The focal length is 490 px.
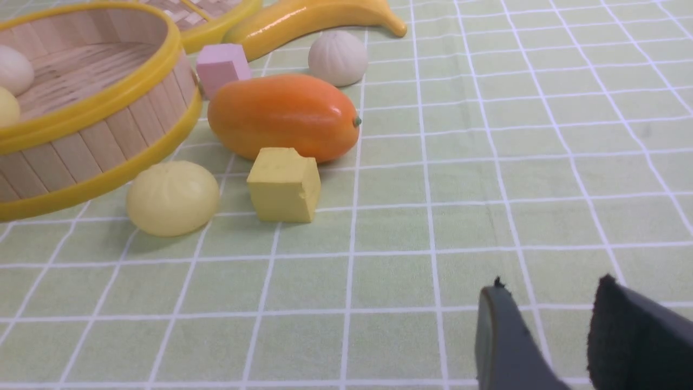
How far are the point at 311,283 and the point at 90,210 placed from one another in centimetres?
18.2

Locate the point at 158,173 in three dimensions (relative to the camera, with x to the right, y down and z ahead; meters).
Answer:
(-0.123, -0.019, 0.306)

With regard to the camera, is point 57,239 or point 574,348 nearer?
point 574,348

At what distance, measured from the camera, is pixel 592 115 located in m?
0.36

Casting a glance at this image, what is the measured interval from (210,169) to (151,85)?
7.1 cm

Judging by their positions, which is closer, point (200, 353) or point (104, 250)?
point (200, 353)

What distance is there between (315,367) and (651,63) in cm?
36.6

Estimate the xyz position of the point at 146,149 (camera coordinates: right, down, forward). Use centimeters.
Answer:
(-15.6, -4.0, 36.7)

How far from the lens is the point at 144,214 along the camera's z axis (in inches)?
11.77

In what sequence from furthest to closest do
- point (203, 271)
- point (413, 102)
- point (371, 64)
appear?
point (371, 64)
point (413, 102)
point (203, 271)

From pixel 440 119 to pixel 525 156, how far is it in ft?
0.24

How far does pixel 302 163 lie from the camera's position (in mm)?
301

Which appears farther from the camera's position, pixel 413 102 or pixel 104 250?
pixel 413 102

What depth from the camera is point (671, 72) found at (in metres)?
0.39

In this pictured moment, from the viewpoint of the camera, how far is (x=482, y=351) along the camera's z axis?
93 millimetres

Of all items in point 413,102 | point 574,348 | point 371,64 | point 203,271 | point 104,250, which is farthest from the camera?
point 371,64

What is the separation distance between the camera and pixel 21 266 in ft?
1.06

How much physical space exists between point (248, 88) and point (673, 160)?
285mm

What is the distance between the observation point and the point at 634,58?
41.5 centimetres

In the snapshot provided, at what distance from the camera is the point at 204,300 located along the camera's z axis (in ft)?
0.91

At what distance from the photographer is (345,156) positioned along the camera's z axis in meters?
0.36

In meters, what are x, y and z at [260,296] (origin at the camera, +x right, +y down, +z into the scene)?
(-0.054, 0.052, 0.275)
